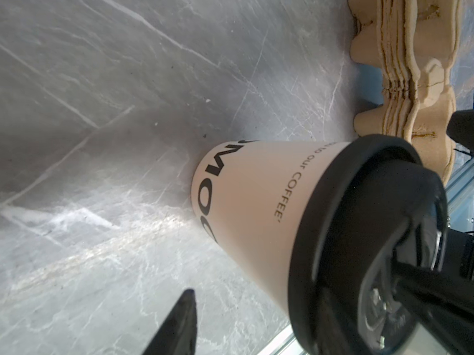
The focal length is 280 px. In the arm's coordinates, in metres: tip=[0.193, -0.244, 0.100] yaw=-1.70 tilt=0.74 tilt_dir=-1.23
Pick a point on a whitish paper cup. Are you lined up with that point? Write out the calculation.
Whitish paper cup: at (256, 211)
Where the gripper would land, going straight down: (158, 215)
Error right in the image ≈ 0.015 m
Error up in the image ≈ 0.021 m
Image right, in the arm's axes = (cos(yaw), sin(yaw)) = (cos(-1.70), sin(-1.70)) = (-0.129, -0.992)
Image up, in the arm's axes = (-sin(yaw), cos(yaw)) = (0.992, -0.129)
Move = error right * image right + error up * image up = 0.015 * (-0.129, -0.992) + 0.021 * (0.992, -0.129) = (0.019, -0.018) m
New position = tip + move = (0.193, -0.244) + (0.019, -0.018) = (0.212, -0.262) m
Distance to move = sqrt(0.019^2 + (-0.018)^2) = 0.026 m
Lined up (within 0.02 m)? 0.026 >= 0.02, so no
